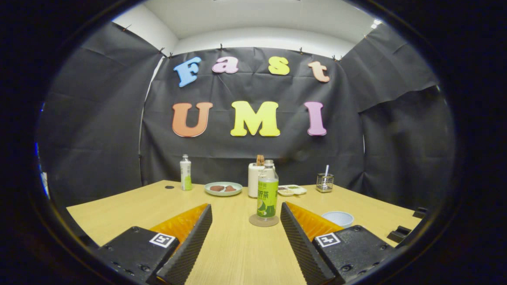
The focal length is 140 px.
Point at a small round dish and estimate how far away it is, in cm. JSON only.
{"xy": [221, 193], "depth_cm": 59.1}
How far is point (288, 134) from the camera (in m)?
0.915
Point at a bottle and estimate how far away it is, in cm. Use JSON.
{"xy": [184, 163], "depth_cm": 63.3}
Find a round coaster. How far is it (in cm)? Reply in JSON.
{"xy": [254, 220], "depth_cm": 36.8}
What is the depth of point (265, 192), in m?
0.369
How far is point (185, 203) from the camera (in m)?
0.456
